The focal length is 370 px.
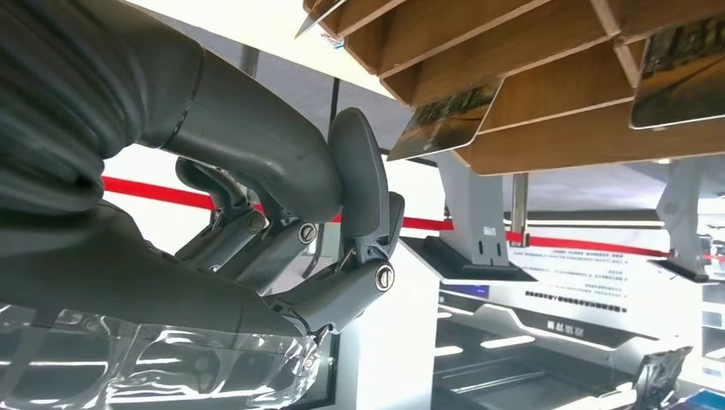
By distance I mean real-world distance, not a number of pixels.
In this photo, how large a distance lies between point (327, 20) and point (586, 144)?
136 millimetres

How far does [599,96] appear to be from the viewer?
0.491 feet

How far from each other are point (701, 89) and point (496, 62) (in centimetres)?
7.7

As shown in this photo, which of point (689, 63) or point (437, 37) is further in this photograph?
point (437, 37)

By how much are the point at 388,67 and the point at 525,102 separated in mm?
68

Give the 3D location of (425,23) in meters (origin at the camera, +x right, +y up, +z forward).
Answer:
(0.029, 0.085, 0.167)

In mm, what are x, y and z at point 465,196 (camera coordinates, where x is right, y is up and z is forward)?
(383, 47, 1361)

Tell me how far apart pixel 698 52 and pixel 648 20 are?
0.070 ft

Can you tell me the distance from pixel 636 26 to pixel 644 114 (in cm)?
3.6

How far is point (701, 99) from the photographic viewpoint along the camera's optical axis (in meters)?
0.099

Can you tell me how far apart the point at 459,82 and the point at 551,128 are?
0.183 ft

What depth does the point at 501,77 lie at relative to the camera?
0.161m

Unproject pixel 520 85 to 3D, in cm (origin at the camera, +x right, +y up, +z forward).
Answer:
(7.8, 6.1, 18.0)

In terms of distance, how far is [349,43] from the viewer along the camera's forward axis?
7.05 inches

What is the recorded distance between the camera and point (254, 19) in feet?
1.052

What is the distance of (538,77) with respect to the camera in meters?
0.173

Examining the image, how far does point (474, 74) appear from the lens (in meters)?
0.172

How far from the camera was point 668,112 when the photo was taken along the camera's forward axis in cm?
10.4

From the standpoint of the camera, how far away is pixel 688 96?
0.102m
